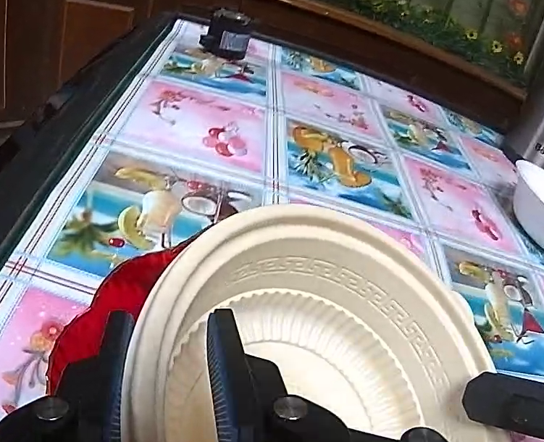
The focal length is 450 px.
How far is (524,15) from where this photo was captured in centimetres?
132.0

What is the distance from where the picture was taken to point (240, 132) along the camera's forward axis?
416mm

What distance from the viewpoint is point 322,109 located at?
0.53m

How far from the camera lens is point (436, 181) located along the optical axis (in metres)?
0.48

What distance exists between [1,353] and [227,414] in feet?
0.50

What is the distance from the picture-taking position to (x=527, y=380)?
14.0cm

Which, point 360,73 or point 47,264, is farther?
point 360,73

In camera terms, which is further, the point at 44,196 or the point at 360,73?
the point at 360,73

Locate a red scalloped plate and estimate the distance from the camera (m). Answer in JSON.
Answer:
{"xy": [87, 334], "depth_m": 0.159}

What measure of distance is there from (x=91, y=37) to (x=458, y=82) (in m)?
1.22

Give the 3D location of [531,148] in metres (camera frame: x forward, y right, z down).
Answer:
(0.637, 0.433, -0.110)

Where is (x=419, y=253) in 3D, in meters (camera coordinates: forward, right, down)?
(0.359, 0.124, 0.027)

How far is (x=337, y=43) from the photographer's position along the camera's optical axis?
51.10 inches

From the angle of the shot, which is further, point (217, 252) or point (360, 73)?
point (360, 73)

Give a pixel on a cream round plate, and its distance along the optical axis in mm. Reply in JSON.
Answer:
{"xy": [337, 334], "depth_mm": 174}

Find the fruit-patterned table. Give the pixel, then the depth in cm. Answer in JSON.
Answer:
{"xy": [192, 182], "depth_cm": 33.1}

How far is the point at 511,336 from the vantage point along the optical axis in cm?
32.3

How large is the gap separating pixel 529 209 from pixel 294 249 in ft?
1.36

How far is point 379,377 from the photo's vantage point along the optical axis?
0.568 ft

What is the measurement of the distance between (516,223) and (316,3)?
1.01m
